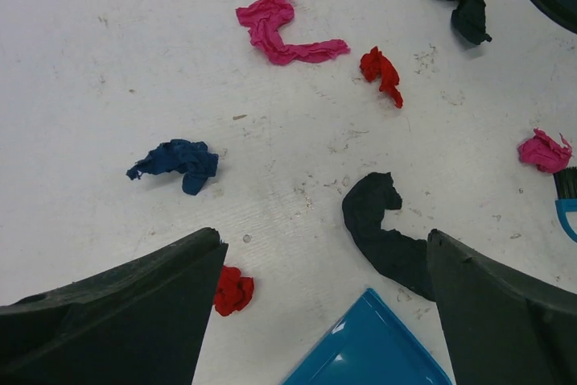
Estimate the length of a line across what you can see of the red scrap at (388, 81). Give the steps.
True size ≈ 5.4 cm
Edges: (364, 55), (402, 97)
Size in pixels = √((402 - 364)² + (97 - 55)²) = 57 px
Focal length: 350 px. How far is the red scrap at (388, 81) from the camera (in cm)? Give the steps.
Depth = focal length · true size / size in pixels = 350 · 5.4 / 57 = 33.2 cm
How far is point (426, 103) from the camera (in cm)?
34.1
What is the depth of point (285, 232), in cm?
30.0
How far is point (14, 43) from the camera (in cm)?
30.5
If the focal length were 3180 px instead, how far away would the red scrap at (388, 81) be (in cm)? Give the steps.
Depth = focal length · true size / size in pixels = 3180 · 5.4 / 57 = 301.3 cm
